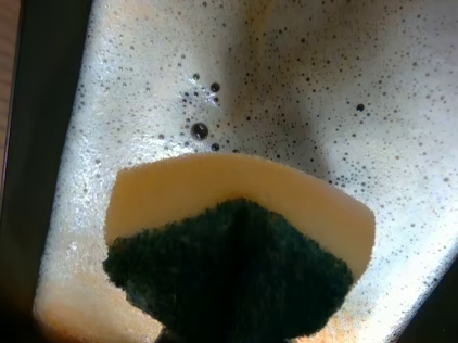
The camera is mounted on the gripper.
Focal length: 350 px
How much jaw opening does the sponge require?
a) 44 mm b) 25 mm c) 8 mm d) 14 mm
a)
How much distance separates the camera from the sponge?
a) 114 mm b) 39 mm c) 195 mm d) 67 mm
d)
